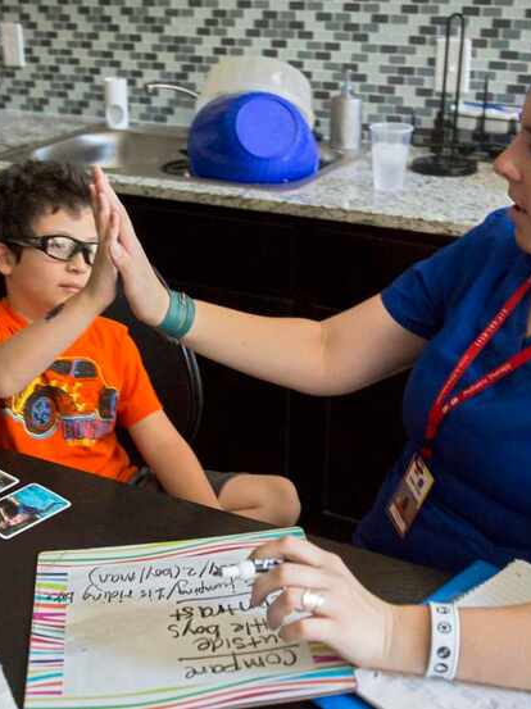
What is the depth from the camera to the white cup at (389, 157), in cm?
222.9
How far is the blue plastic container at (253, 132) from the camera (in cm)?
235.5
